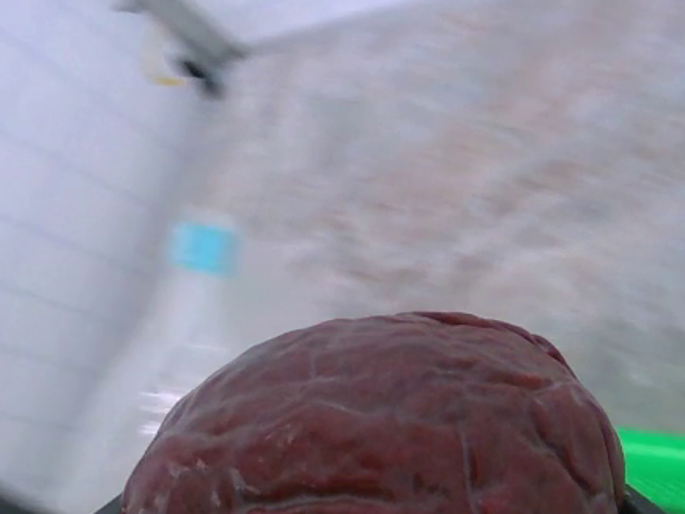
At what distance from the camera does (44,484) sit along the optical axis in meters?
0.73

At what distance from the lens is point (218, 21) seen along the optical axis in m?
0.83

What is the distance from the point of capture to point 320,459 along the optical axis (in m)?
0.07

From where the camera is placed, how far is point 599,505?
7.4 cm

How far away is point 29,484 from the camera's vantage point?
0.72 meters

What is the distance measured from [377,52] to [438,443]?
0.62m

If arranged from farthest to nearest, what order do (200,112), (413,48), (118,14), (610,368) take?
(200,112) → (118,14) → (413,48) → (610,368)

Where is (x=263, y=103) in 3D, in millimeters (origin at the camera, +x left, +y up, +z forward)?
(92, 181, 743)

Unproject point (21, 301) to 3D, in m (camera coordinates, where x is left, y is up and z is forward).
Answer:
(0.363, -0.051, 0.705)

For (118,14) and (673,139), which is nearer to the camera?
(673,139)

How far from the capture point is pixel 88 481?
0.66 metres

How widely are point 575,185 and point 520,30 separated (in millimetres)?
172

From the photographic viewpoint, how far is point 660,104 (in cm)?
42.3

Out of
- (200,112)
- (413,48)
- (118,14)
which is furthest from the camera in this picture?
(200,112)

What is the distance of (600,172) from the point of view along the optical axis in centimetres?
43.0

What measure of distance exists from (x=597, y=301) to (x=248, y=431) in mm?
364

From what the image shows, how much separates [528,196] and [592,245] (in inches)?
2.68

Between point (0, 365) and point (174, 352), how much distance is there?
208 mm

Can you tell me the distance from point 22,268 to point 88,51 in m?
0.27

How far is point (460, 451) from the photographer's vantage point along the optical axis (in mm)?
70

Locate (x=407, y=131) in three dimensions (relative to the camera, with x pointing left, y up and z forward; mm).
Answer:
(-60, 114, 570)

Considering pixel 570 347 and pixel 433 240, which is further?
pixel 433 240

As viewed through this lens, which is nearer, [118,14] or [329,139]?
[329,139]
